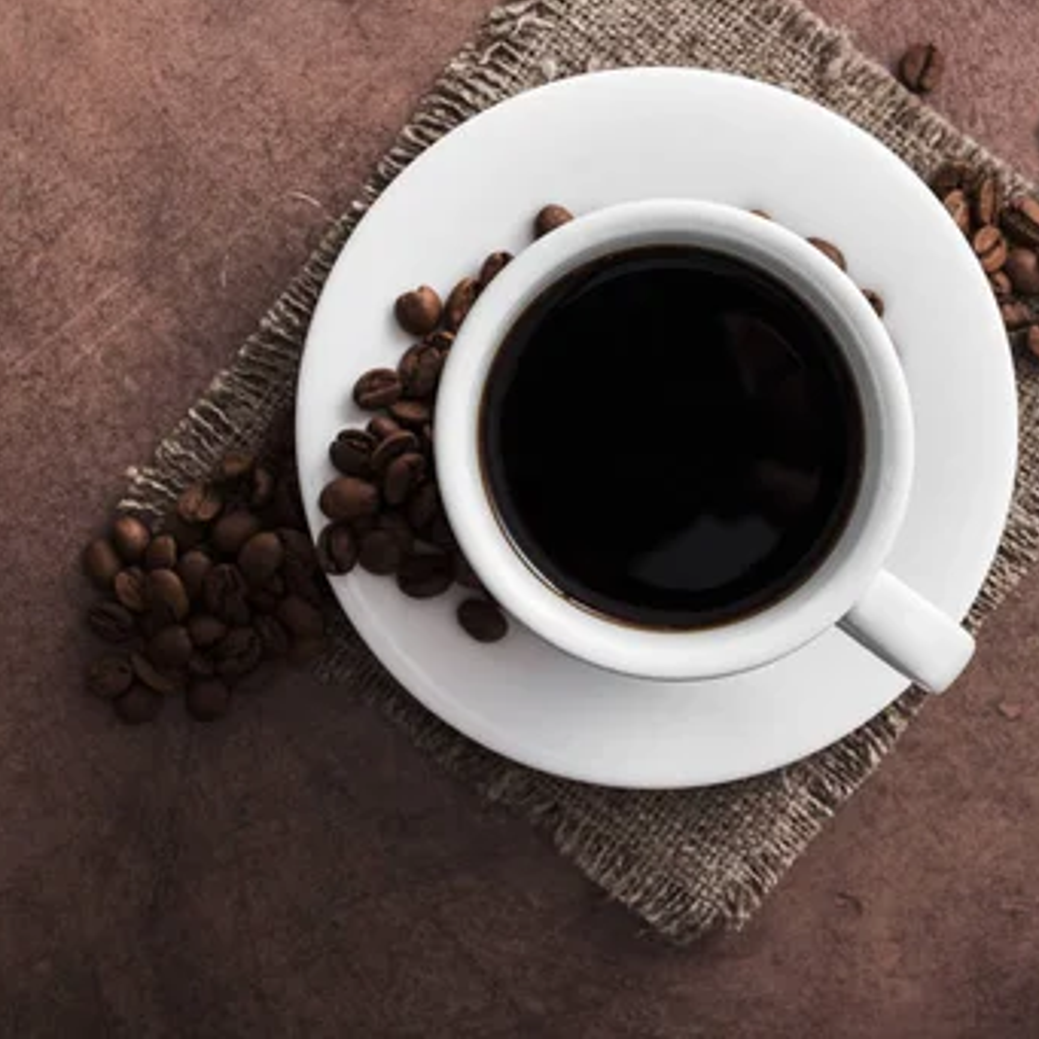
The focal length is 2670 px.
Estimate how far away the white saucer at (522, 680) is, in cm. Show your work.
Edge pixels: (294, 428), (1016, 428)
True size ≈ 14.3 cm
Apparent size = 1016 - 294 = 722 px
Depth = focal length · true size / apparent size = 2670 · 14.3 / 722 = 52.9 cm
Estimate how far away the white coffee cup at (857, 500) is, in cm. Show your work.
Edge pixels: (432, 443), (913, 443)
True size ≈ 8.9 cm
Apparent size = 913 - 432 = 481 px
Depth = focal length · true size / apparent size = 2670 · 8.9 / 481 = 49.4 cm
